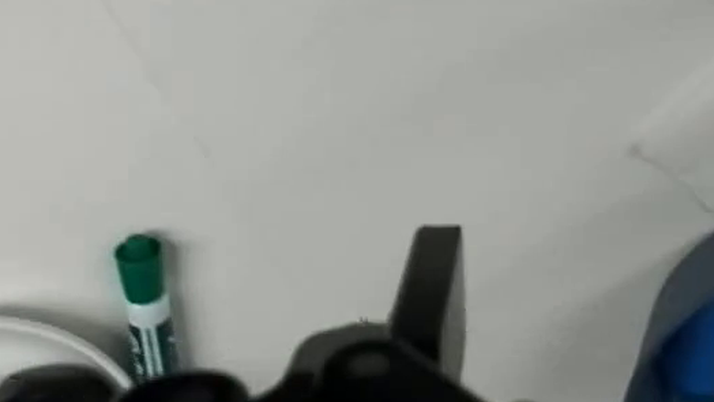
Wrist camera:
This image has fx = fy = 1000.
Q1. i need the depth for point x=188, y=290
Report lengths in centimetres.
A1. Its depth is about 45.0 centimetres.

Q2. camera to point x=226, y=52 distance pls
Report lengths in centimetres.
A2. It's about 38.4 centimetres away.

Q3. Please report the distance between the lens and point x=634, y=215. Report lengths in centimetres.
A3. 42.8 centimetres.

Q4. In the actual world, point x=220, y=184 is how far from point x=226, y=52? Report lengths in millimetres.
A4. Roughly 60 millimetres in a straight line.

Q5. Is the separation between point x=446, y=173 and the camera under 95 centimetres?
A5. Yes

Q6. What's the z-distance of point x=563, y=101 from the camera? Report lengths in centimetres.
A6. Estimated at 39.4 centimetres.

